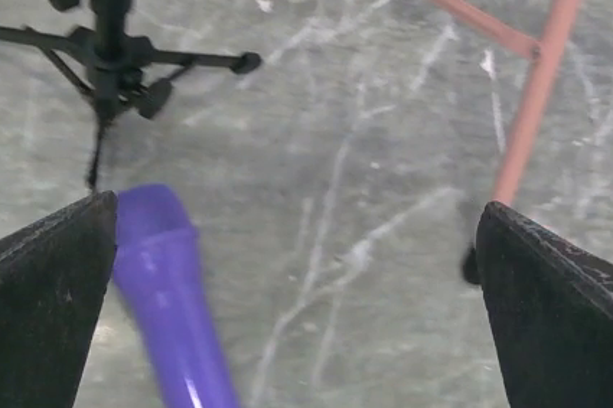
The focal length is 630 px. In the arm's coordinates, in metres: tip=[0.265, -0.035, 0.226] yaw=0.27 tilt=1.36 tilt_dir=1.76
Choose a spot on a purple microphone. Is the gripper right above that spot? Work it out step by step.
Purple microphone: at (157, 273)
Where the gripper would land: (186, 327)
Error right in the picture ≈ -0.016 m
Error up in the picture ≈ 0.023 m
Picture right, in the arm's axes = (cos(yaw), sin(yaw)) = (cos(0.27), sin(0.27)) = (0.964, 0.267)
Picture up, in the arm's axes = (-sin(yaw), cos(yaw)) = (-0.267, 0.964)
Move = error right * picture right + error up * picture up = -0.016 * (0.964, 0.267) + 0.023 * (-0.267, 0.964) = (-0.022, 0.018) m
Target = tip + move = (0.265, -0.035) + (-0.022, 0.018) = (0.243, -0.017) m
Length of the move = sqrt((-0.022)^2 + 0.018^2) = 0.028 m
Lined up (within 0.02 m)? 0.028 >= 0.02, so no
